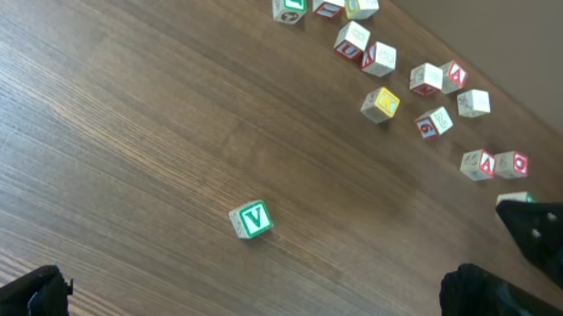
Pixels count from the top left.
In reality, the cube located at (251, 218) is 0.036 m wide.
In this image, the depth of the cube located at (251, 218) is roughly 0.393 m.
